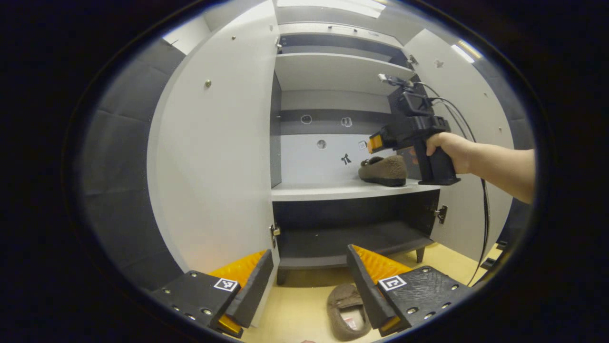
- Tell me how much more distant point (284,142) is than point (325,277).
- 23.6 cm
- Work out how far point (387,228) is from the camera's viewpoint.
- 42.9 cm
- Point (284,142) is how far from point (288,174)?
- 14.0 cm
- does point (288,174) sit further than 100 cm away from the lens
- no
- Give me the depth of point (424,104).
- 17.7 cm
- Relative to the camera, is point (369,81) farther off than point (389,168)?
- yes
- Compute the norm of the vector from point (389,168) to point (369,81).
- 44.5 cm
